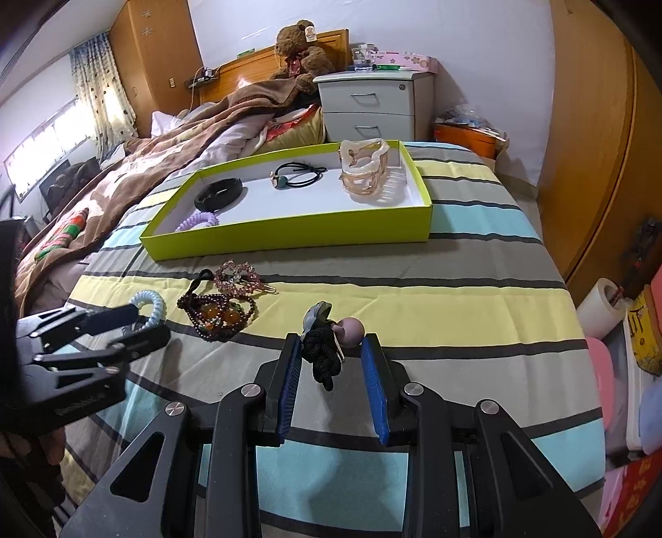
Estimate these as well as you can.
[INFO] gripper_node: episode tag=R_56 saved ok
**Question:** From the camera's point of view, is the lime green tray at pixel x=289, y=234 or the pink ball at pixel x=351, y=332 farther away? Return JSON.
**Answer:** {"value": "lime green tray"}

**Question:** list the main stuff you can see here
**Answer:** A bed, a striped cloth with hair ties and a shallow box on it, a teddy bear, a bedside cabinet, wardrobes, a curtained window and black grippers.

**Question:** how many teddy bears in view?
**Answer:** just one

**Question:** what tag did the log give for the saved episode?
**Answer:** The episode tag in the log is R_56.

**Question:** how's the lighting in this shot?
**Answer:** bright indoor light, window blown out

